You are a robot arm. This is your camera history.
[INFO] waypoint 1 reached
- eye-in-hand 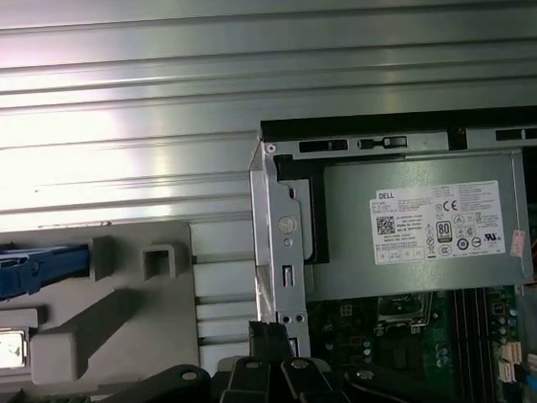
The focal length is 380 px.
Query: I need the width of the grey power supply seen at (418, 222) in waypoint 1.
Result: 0.077 m.
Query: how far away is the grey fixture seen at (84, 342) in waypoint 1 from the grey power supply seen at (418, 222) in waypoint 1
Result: 0.219 m.
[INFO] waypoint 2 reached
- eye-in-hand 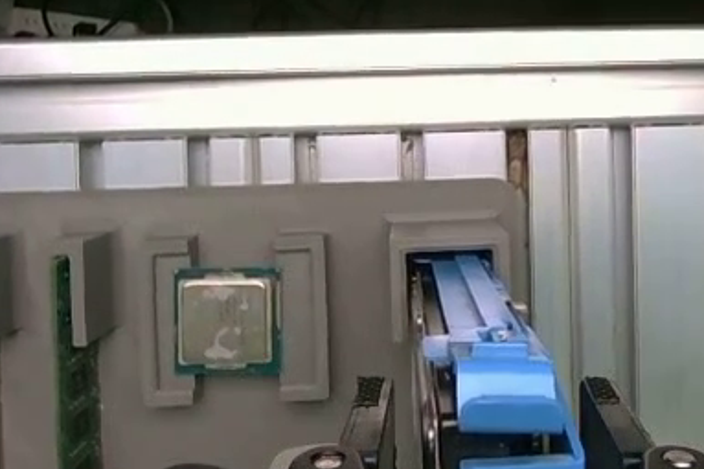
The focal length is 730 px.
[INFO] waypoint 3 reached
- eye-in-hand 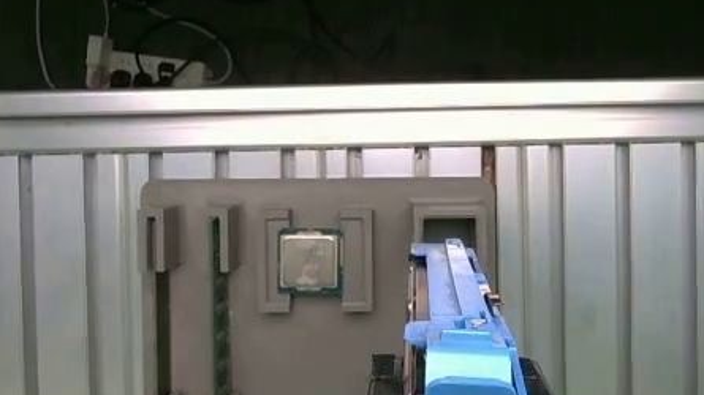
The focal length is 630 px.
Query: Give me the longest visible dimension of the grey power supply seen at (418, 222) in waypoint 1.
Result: 0.117 m.
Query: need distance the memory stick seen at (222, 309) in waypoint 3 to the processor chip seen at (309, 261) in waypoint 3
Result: 0.058 m.
